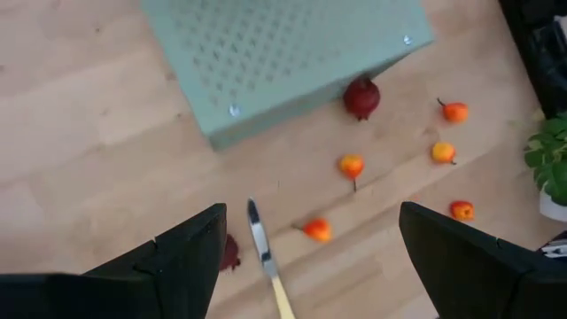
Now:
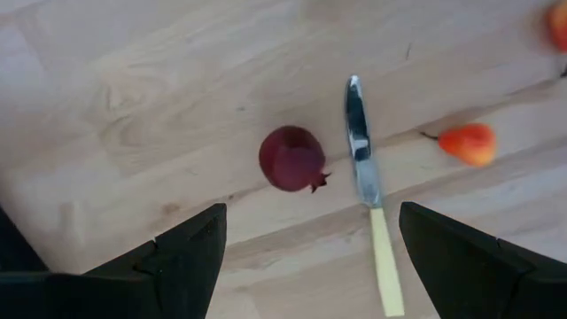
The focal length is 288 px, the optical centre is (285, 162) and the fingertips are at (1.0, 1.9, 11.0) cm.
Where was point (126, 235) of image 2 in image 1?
out of view
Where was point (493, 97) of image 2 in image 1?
[324, 203]
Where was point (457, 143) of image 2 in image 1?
[313, 230]
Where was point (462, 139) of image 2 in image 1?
[315, 228]
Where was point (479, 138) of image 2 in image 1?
[324, 226]
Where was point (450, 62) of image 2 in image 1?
[299, 187]
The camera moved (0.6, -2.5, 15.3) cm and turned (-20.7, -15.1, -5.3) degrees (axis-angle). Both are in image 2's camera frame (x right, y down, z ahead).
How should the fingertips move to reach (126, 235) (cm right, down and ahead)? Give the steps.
Match in image 1: out of view, so can't triangulate
Depth by eye ~ 27.6 cm
Right of the camera ~ -15.5 cm
Down from the camera ~ 7.0 cm
From the fingertips = (right, down, depth) - fingertips = (-15.5, 7.0, 27.6) - (1.0, 1.9, 11.0) = (-16.5, 5.1, 16.6) cm
Between the fingers? no
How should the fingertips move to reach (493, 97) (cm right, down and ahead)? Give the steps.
Match in image 1: (324, 203)
Lens distortion: small
Without the rotation = (324, 203) rotated by (20.7, 15.1, 5.3) degrees = (409, 104)
Parallax in x = 409 - 493 = -84 px
Pixels from centre = 409 - 285 = 124 px
Depth = (focal length * move right - pixels from centre * move ahead) / parallax = (288 * 0.6 - 124 * 15.3) / (-84) = (172.8 - 1897.2) / (-84) = -1724.4 / (-84) = 20.5 cm
Right of the camera ~ 14.9 cm
Down from the camera ~ -4.8 cm
From the fingertips = (right, down, depth) - fingertips = (14.9, -4.8, 20.5) - (1.0, 1.9, 11.0) = (13.9, -6.7, 9.5) cm
Between the fingers? no
